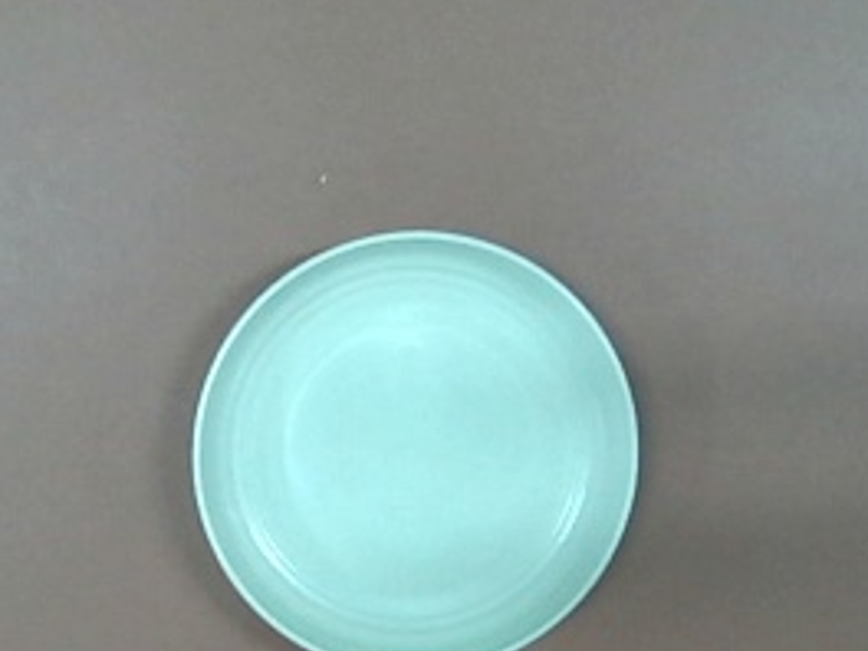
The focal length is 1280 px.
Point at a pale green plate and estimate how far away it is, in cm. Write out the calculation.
Location: (415, 432)
Opposite edges: (195, 455), (636, 455)
Size in the image = 636 - 195 = 441 px
True size ~ 17.9 cm
Distance = focal length * true size / size in the image = 1280 * 17.9 / 441 = 52.0 cm
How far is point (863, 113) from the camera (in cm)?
51.2
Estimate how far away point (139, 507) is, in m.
0.539
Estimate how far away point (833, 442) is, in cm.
53.2
